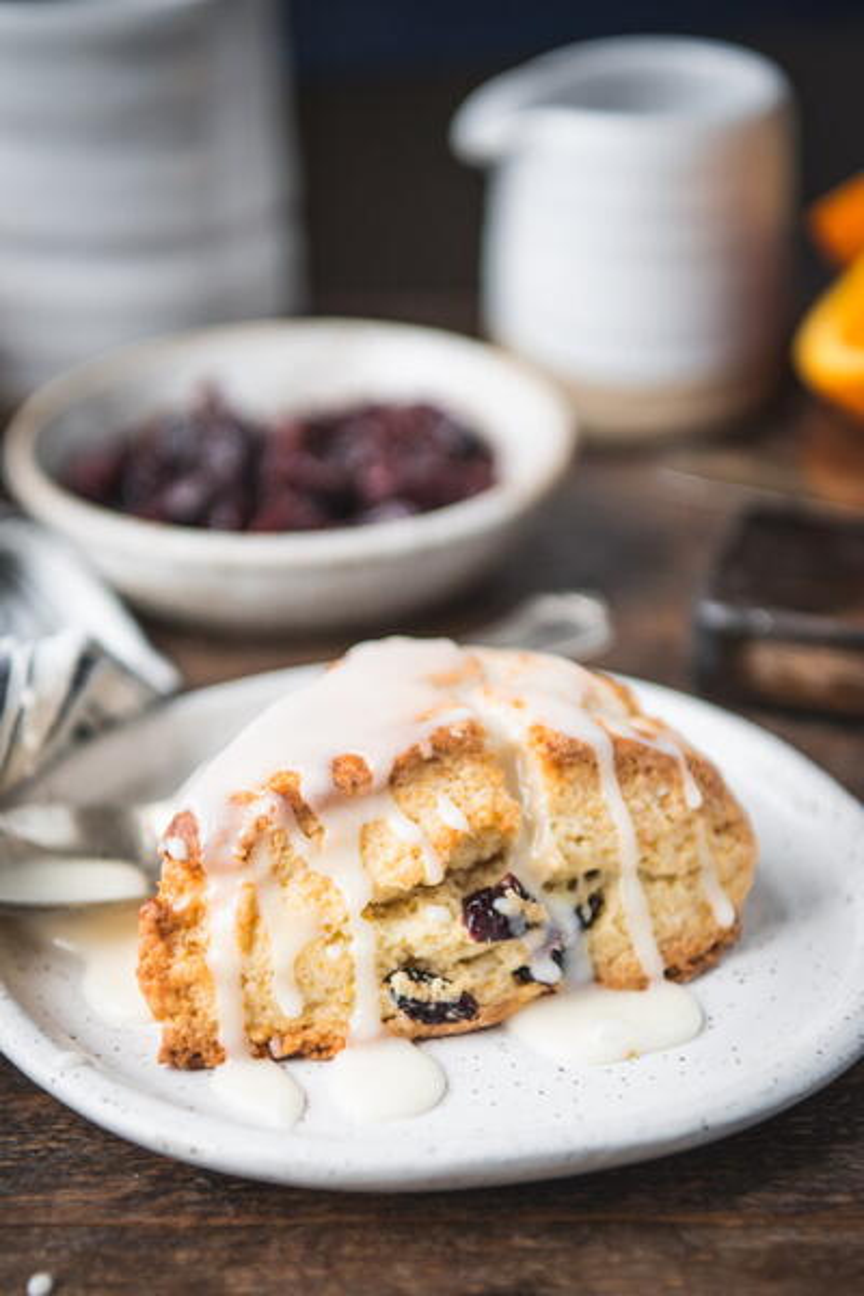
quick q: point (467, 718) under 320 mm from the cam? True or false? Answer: False
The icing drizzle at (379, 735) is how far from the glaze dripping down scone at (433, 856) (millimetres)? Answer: 23
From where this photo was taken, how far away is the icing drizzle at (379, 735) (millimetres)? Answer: 438
